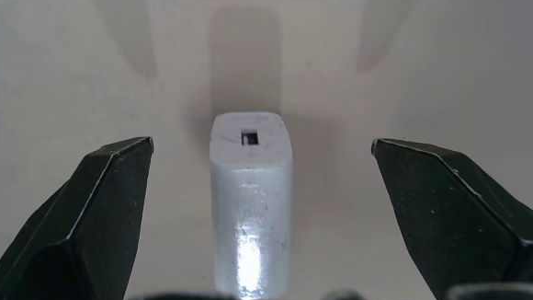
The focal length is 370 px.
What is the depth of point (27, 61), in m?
0.124
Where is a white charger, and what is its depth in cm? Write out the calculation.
Pixel: (251, 201)
Edges: (212, 206), (290, 206)
Apparent size = 290 - 212 = 78 px
True size: about 2.2 cm
Distance = focal length * true size / apparent size = 370 * 2.2 / 78 = 10.4 cm
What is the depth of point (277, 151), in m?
0.103
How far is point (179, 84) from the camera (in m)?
0.129
